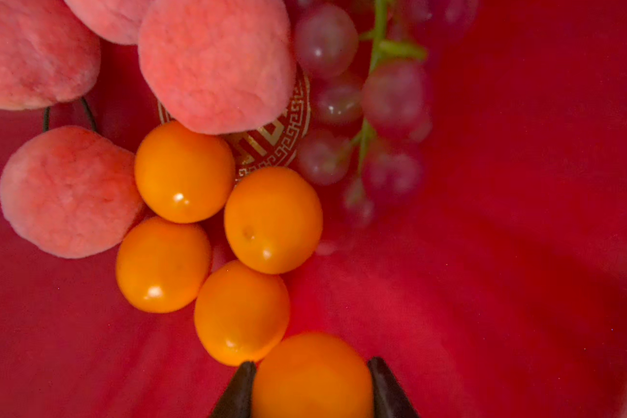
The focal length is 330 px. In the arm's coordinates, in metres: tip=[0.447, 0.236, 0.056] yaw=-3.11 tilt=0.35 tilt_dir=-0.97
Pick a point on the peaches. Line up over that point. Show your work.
Peaches: pixel (216, 45)
Where the gripper would land: (309, 377)
Error right in the picture ~ -0.021 m
Error up in the picture ~ 0.085 m
Picture right, in the arm's axes = (cos(yaw), sin(yaw)) = (cos(-3.11), sin(-3.11)) = (-1.000, -0.032)
Picture up, in the arm's axes = (-sin(yaw), cos(yaw)) = (0.032, -1.000)
Move = error right * picture right + error up * picture up = -0.021 * (-1.000, -0.032) + 0.085 * (0.032, -1.000) = (0.024, -0.084) m
Goal = tip + move = (0.447, 0.236) + (0.024, -0.084) = (0.471, 0.152) m
Length of the move = sqrt(0.024**2 + (-0.084)**2) = 0.087 m
Lined up already (within 0.02 m)? 0.087 >= 0.02, so no
